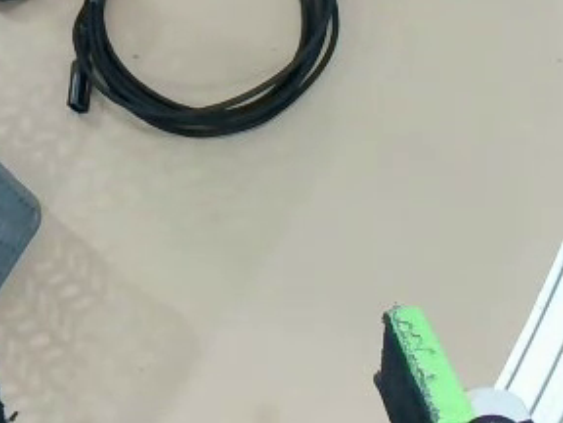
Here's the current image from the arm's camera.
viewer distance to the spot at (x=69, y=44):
43 centimetres
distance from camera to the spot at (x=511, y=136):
43 centimetres
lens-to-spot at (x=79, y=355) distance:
39 centimetres
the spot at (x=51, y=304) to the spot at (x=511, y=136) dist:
30 centimetres
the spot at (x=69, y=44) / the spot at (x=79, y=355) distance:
20 centimetres
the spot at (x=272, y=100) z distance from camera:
41 centimetres
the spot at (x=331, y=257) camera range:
41 centimetres
